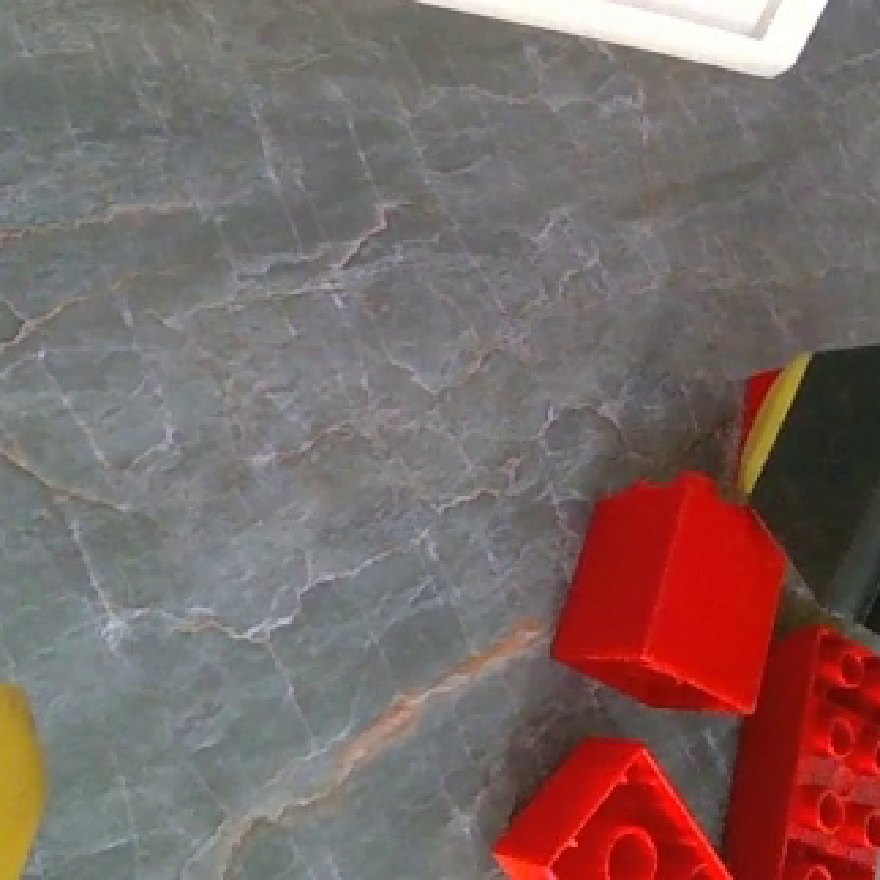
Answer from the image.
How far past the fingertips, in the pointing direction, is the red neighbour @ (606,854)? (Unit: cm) Around 7.1 centimetres forward.
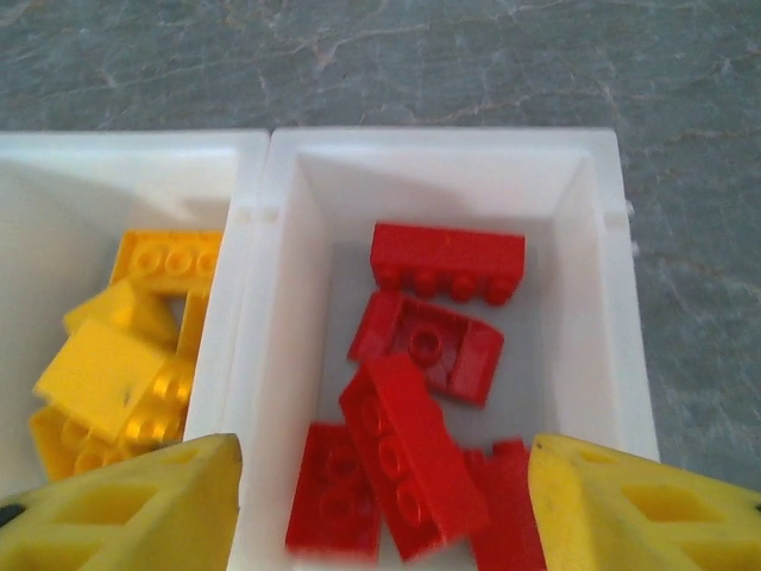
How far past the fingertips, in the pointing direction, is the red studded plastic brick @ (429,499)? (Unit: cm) Around 3.2 centimetres forward.
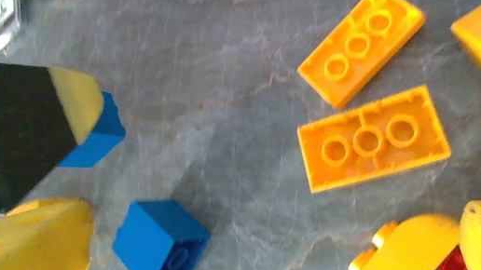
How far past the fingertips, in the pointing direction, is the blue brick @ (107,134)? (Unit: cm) Around 9.3 centimetres forward.
